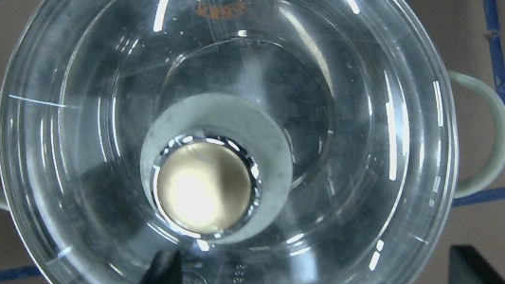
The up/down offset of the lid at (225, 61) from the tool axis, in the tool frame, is 0.07 meters up.
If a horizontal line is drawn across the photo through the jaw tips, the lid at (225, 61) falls above it.
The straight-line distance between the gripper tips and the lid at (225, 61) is 0.19 meters.
